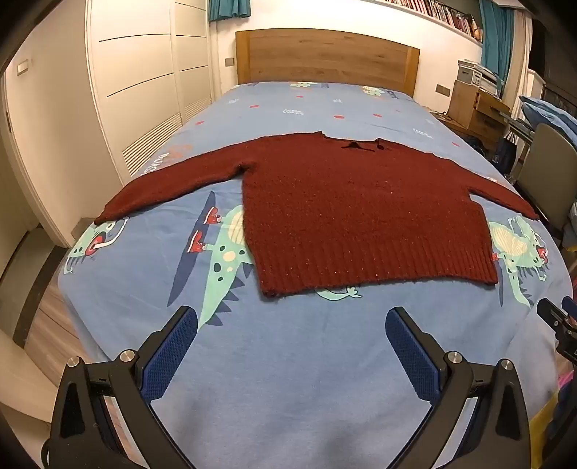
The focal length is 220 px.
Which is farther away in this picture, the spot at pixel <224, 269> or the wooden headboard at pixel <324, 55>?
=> wooden headboard at pixel <324, 55>
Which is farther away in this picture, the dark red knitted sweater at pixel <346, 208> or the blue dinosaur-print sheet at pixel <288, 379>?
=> dark red knitted sweater
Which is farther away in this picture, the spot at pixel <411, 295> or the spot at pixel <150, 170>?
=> spot at pixel <150, 170>
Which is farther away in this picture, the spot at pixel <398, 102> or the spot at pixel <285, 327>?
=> spot at pixel <398, 102>
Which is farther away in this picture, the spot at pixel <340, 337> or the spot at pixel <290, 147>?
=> spot at pixel <290, 147>
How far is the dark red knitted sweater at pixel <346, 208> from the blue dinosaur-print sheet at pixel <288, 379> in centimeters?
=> 25
